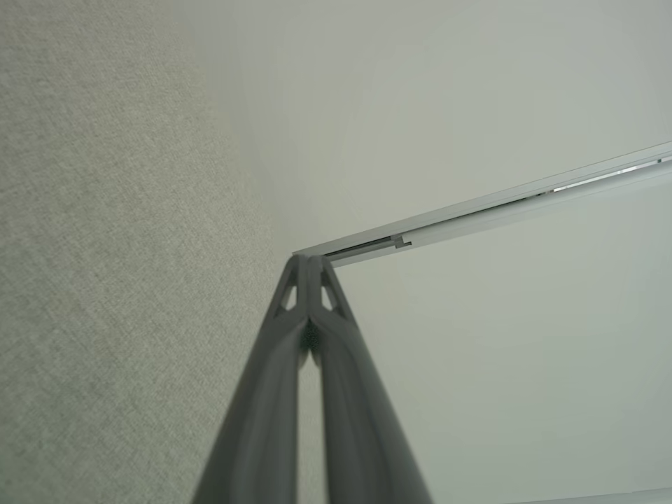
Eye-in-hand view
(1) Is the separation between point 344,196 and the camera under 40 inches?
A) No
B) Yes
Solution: B)
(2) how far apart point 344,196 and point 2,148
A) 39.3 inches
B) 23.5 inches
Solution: B)
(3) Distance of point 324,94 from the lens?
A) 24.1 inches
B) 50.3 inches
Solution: A)
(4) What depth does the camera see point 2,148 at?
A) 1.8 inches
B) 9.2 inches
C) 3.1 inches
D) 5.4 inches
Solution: D)
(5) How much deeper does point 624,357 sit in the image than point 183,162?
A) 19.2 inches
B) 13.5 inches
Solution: A)
